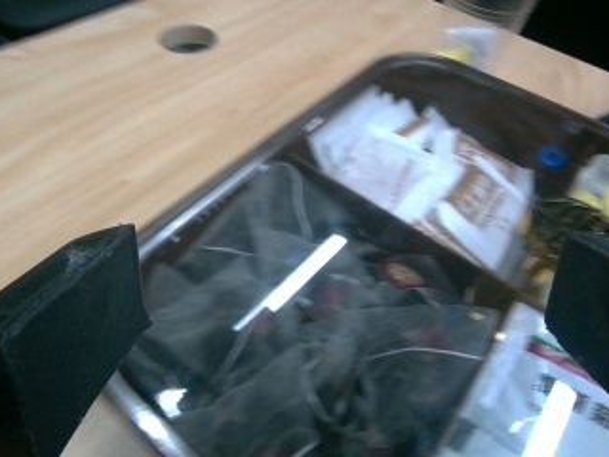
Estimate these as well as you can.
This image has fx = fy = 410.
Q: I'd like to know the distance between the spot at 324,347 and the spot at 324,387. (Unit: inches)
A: 0.5 inches
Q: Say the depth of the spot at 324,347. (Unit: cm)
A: 14.9 centimeters
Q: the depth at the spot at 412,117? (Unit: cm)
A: 27.0 centimeters
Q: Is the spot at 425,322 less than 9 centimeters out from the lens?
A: No
